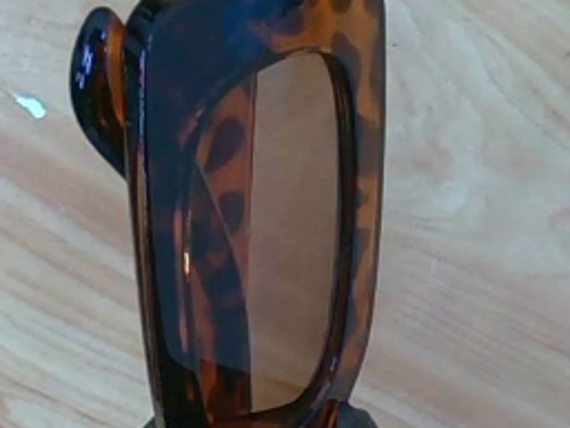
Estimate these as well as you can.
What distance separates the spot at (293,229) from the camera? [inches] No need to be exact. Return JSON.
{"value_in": 5}

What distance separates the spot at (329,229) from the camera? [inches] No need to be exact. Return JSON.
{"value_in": 5}

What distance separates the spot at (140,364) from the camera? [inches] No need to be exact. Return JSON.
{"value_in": 8}

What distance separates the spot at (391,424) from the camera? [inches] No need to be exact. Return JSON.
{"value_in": 9}

